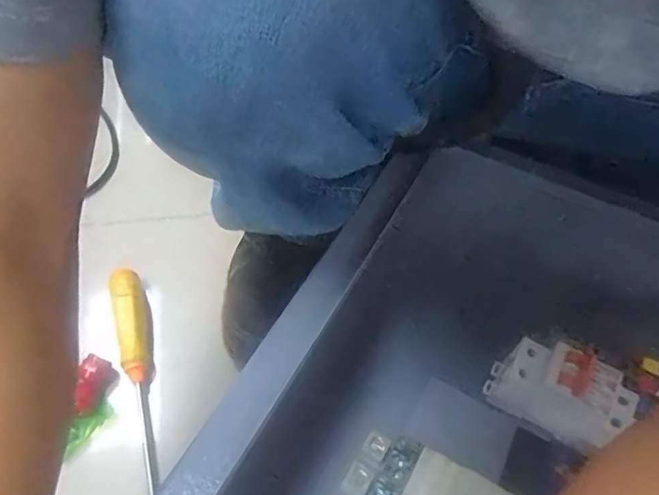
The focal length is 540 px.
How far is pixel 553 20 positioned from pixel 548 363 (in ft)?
0.815

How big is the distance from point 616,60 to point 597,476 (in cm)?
16.6

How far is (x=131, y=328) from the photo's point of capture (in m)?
0.493

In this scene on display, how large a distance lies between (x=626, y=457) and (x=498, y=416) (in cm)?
20.6

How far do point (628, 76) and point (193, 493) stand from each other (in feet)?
0.974

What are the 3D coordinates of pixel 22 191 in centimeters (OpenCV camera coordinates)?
(-11.6, -2.1, 19.5)

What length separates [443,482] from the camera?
1.089 ft

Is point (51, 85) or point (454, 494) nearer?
point (51, 85)

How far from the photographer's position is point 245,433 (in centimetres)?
32.4

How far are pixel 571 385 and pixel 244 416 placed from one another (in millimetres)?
215

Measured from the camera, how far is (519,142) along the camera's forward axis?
0.450 m

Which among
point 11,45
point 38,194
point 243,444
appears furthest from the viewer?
point 243,444

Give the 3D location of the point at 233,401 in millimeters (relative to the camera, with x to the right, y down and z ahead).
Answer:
(-61, 96, 333)

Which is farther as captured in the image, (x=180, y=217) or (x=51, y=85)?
(x=180, y=217)

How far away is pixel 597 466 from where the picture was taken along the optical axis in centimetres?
23.2

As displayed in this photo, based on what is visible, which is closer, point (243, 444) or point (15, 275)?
point (15, 275)

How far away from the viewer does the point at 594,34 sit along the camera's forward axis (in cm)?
21.0

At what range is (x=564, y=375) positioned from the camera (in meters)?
0.369

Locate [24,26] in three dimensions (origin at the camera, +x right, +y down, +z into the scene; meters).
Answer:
(-0.095, -0.069, 0.163)

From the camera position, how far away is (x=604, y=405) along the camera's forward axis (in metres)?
0.362

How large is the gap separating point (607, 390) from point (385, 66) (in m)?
0.277

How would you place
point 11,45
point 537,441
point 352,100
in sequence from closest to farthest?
point 11,45, point 352,100, point 537,441

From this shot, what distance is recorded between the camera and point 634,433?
22.6 cm
